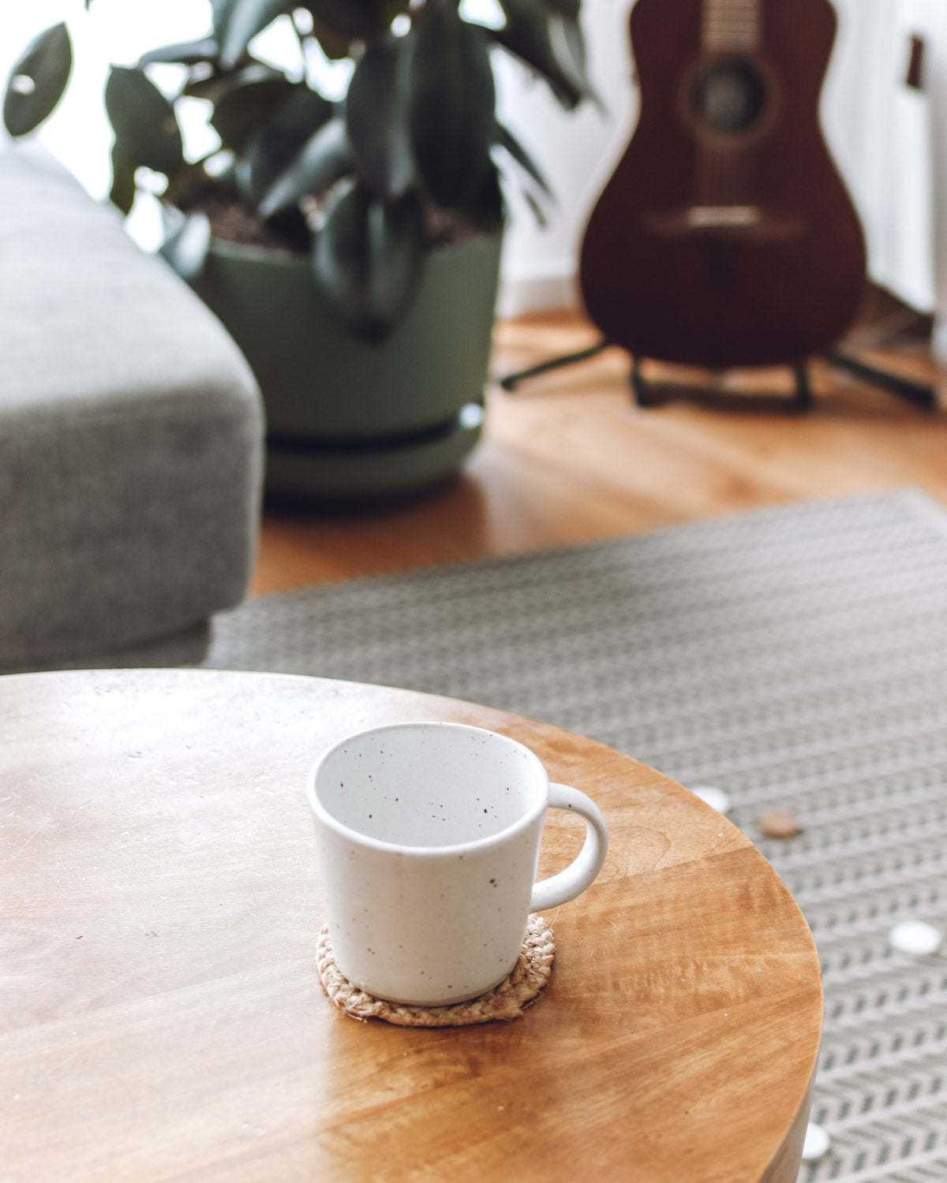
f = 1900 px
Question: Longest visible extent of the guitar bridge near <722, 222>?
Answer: 0.6 ft

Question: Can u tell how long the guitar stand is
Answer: 1.6 ft

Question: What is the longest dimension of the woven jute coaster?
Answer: 0.3 ft

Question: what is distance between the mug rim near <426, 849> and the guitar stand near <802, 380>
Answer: 4.7 ft

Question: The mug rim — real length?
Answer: 0.3 ft

